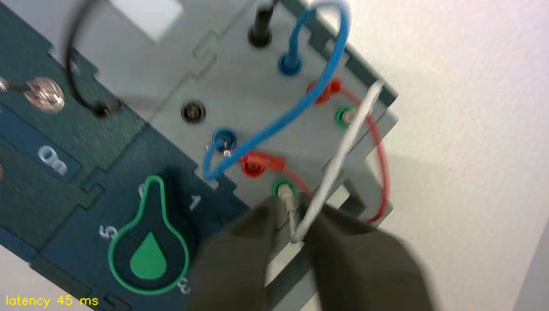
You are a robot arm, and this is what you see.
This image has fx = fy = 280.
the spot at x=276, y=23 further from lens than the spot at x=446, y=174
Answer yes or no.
No
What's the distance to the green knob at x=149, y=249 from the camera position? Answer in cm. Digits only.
14.3
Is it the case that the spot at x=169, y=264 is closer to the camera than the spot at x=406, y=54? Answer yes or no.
Yes
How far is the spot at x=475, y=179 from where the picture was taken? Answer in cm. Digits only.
26.9
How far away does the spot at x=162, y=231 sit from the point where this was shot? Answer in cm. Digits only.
14.3
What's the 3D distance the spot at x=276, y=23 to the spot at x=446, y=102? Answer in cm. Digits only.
19.2
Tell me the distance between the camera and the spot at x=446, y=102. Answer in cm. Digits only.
25.6
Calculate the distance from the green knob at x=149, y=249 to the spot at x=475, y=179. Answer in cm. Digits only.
29.3
